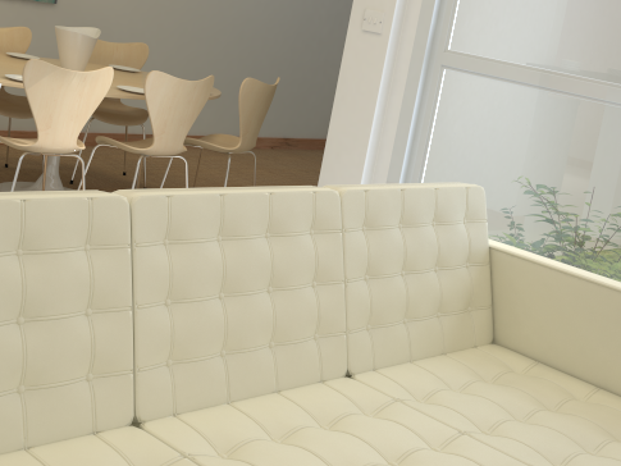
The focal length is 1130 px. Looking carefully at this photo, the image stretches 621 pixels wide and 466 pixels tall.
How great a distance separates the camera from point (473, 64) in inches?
215

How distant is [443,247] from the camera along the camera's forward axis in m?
3.53

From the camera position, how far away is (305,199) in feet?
9.84

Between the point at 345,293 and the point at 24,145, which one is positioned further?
the point at 24,145

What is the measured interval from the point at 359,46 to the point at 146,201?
330cm

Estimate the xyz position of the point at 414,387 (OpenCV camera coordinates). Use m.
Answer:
(0.27, 0.41, 3.19)

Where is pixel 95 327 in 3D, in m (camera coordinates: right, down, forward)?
(-0.46, 0.20, 2.43)

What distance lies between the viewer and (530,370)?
3603mm

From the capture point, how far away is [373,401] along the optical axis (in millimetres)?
3018

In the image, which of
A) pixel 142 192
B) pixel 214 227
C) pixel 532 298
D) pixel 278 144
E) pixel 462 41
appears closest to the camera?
pixel 142 192

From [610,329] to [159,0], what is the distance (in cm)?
577

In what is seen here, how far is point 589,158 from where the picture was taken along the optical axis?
16.9 ft

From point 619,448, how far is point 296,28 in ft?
23.8

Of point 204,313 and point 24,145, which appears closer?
point 204,313

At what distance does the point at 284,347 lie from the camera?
293cm

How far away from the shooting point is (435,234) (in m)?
3.51

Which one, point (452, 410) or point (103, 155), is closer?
point (452, 410)

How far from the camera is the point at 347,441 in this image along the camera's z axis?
2.72m

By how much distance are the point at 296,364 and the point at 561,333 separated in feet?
3.38

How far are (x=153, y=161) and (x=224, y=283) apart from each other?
5.64m

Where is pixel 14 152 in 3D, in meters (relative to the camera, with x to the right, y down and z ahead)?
(-2.00, -0.53, 7.56)

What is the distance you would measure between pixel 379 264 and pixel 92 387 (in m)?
1.08

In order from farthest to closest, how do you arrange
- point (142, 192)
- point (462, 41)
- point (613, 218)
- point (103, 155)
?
point (103, 155) → point (462, 41) → point (613, 218) → point (142, 192)
